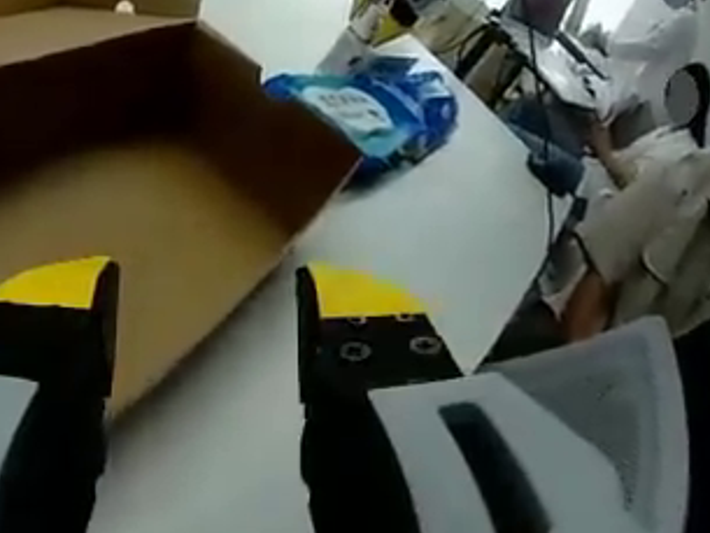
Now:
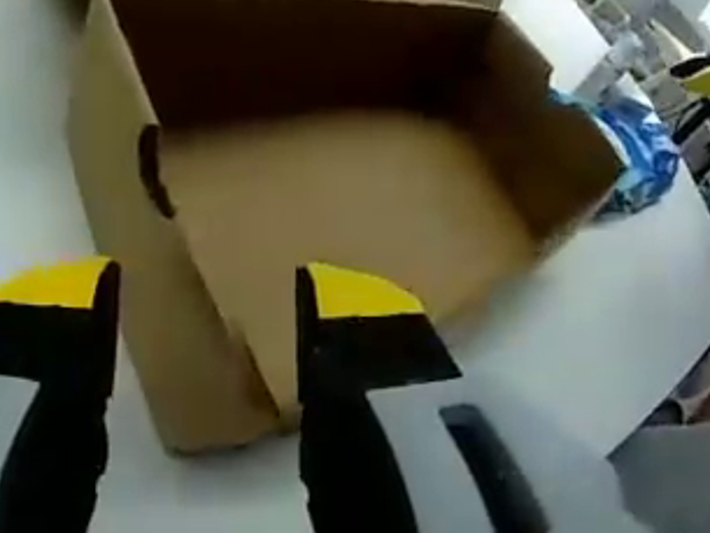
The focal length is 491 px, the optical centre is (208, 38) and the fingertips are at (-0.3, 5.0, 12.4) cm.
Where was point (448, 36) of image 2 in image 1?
[150, 56]
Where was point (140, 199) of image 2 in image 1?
out of view
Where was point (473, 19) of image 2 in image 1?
[172, 35]
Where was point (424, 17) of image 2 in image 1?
[118, 49]
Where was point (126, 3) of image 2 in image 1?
out of view
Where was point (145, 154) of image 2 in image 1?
out of view
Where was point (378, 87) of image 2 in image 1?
[93, 125]
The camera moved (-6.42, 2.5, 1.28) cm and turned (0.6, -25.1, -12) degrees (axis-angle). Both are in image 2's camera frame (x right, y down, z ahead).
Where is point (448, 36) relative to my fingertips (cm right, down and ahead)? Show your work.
Match in image 1: (150, 56)
Lens distortion: too large to triangulate
Depth ≈ 30.4 cm
Right of the camera ≈ 16.2 cm
Down from the camera ≈ -0.1 cm
From the fingertips = (right, down, depth) − fingertips = (16.2, -0.1, 30.4) − (-0.3, 5.0, 12.4) = (16.5, -5.1, 18.0) cm
Between the fingers? no
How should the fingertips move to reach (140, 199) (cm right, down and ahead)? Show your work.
Match in image 1: out of view, so can't triangulate
Depth ≈ 13.6 cm
Right of the camera ≈ -2.0 cm
Down from the camera ≈ 4.7 cm
From the fingertips = (right, down, depth) − fingertips = (-2.0, 4.7, 13.6) − (-0.3, 5.0, 12.4) = (-1.7, -0.3, 1.2) cm
Between the fingers? maybe
